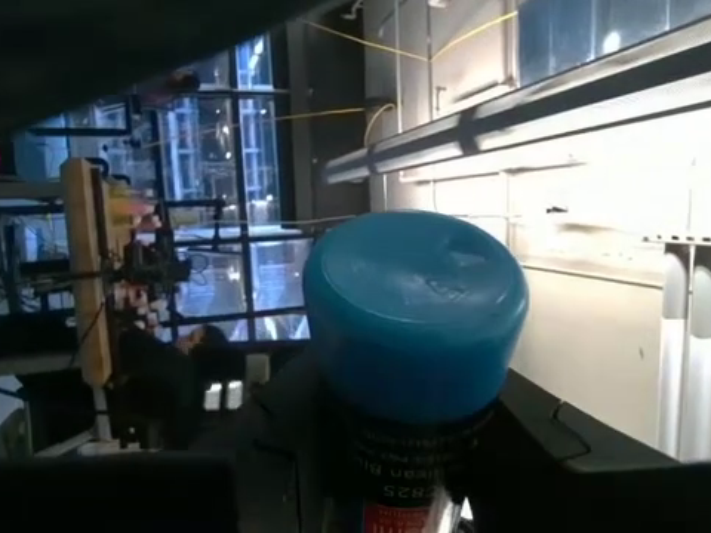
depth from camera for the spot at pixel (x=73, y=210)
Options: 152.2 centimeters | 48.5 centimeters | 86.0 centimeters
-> 152.2 centimeters
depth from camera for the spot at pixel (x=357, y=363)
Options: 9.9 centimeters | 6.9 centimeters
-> 6.9 centimeters
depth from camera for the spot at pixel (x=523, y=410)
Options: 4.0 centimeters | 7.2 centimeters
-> 7.2 centimeters
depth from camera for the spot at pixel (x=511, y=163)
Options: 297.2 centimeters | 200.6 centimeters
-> 297.2 centimeters
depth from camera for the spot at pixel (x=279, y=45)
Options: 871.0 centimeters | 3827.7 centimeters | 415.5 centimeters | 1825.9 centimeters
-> 415.5 centimeters
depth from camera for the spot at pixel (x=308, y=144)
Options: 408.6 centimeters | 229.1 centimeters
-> 408.6 centimeters
